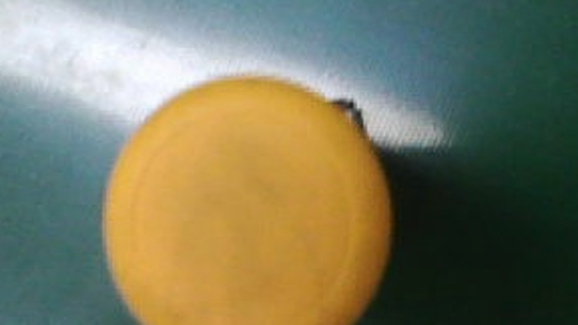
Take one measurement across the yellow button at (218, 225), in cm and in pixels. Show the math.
Actual span ≈ 3.7 cm
Opposite edges: (105, 225), (392, 225)
Span in the image = 392 − 105 = 287 px
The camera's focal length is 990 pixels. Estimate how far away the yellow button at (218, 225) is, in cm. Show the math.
Distance from the camera = focal length × actual span ÷ span in the image = 990 × 3.7 ÷ 287 = 12.8 cm
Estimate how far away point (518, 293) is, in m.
0.190
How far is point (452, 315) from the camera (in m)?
0.192
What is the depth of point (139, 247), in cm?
12.5
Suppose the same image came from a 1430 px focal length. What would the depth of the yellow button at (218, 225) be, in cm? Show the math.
Distance from the camera = focal length × actual span ÷ span in the image = 1430 × 3.7 ÷ 287 = 18.4 cm
